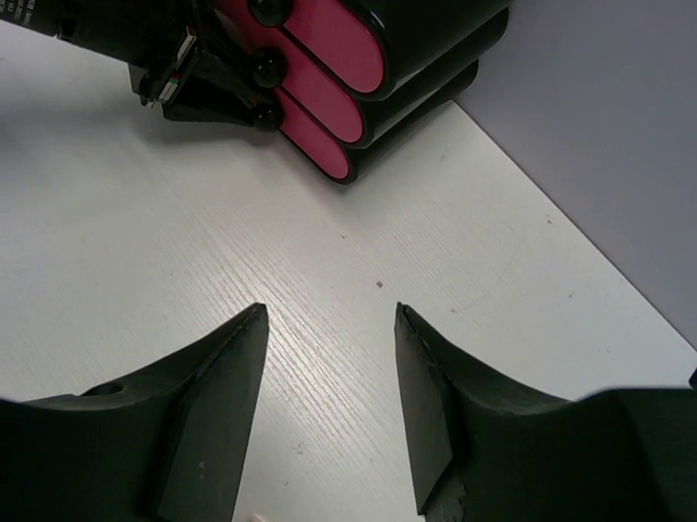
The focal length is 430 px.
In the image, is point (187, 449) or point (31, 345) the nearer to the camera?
point (187, 449)

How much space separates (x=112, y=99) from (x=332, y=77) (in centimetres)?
23.4

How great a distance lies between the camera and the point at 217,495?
9.4 centimetres

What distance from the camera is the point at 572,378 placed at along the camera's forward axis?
0.399 metres

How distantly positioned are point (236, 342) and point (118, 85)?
0.407 metres

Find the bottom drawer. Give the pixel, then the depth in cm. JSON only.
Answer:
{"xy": [317, 147], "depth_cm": 39.0}

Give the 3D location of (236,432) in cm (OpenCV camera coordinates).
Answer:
(-2.9, 4.3, 11.0)

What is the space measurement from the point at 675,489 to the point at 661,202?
0.434m

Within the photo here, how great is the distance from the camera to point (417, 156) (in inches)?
17.63

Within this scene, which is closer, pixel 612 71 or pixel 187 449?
pixel 187 449

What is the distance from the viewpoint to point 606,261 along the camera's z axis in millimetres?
450

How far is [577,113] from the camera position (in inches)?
15.14

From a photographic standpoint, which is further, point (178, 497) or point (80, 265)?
point (80, 265)

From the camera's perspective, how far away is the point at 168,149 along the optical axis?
396 mm

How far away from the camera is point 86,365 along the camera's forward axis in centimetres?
32.3

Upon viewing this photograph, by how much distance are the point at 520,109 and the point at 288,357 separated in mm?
332

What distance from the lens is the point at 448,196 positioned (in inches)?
17.27

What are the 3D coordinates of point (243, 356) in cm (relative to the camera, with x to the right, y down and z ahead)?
(-2.9, 2.4, 11.6)
